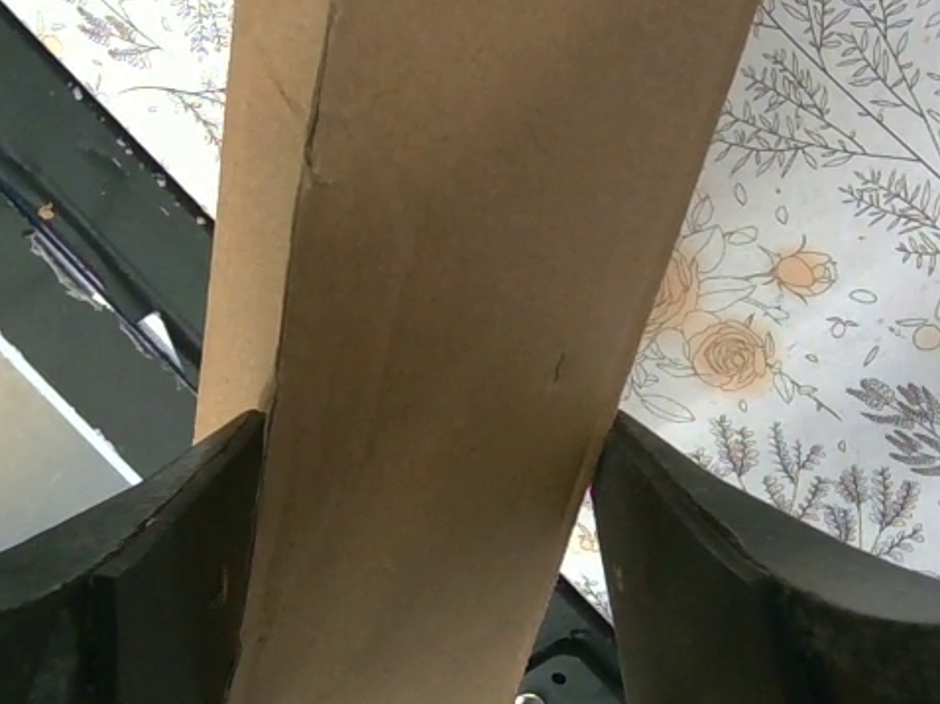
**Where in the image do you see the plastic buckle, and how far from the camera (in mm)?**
can't see any plastic buckle

